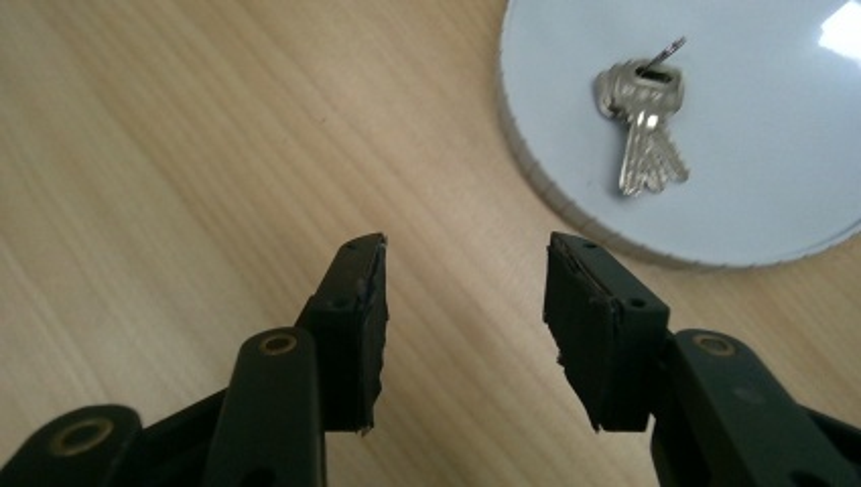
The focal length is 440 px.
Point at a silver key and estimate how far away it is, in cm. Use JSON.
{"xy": [640, 94], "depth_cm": 17.0}
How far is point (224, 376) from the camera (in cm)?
17.1
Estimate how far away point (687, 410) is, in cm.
6.2
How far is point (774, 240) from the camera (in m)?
0.163
